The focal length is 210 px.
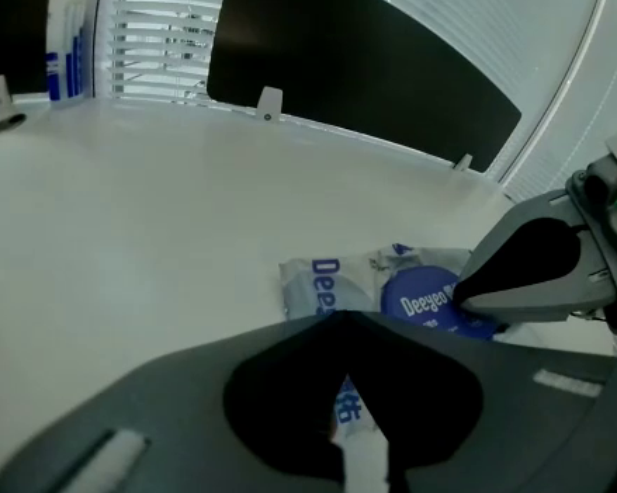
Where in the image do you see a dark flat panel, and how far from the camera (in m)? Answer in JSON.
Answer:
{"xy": [361, 80], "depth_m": 0.286}

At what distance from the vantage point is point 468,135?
15.89 inches

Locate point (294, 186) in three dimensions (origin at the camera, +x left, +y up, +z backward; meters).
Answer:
(0.016, 0.063, -0.218)

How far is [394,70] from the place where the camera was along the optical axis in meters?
0.274

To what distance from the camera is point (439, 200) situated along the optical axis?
0.992 ft

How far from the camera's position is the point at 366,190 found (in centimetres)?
25.2

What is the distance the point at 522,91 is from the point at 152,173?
846mm

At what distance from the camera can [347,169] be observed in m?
0.275

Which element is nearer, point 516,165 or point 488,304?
point 488,304

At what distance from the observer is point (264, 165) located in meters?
0.229

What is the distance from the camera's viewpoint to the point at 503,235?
10.8 centimetres

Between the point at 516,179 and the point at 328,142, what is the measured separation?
2.595 feet

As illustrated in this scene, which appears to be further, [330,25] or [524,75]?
[524,75]

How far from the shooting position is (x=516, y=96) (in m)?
0.324

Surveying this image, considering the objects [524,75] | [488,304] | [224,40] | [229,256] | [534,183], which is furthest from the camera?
[534,183]

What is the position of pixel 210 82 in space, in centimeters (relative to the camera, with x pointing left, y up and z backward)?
(16.1, 23.9, -25.6)

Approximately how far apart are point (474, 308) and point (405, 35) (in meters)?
0.416

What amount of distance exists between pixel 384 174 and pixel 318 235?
0.615 feet
